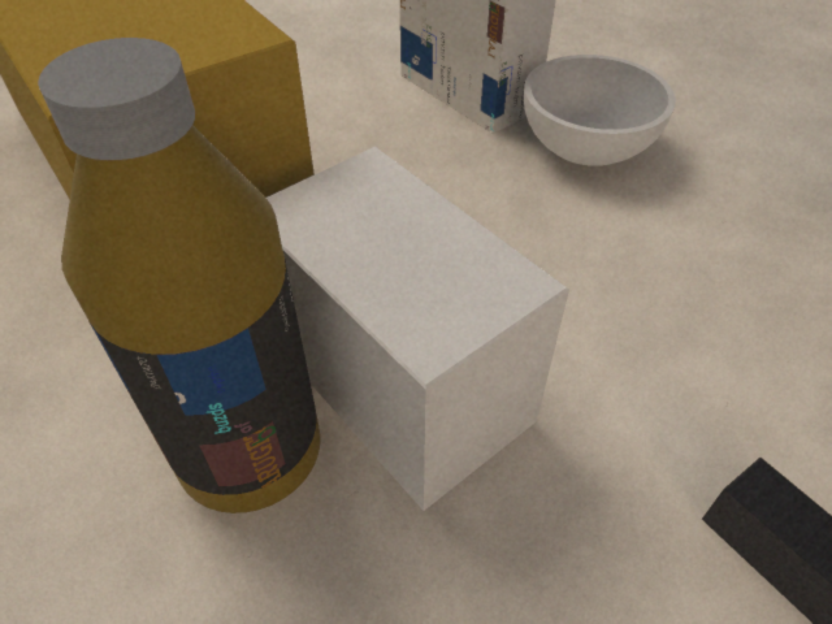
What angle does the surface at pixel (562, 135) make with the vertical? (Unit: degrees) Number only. 9
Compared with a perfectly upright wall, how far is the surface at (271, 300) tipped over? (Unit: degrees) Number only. 1
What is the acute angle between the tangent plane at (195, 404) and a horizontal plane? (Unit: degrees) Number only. 90
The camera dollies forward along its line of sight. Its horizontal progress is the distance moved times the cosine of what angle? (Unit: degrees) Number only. 48
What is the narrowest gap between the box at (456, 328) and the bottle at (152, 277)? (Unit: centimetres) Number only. 0.7
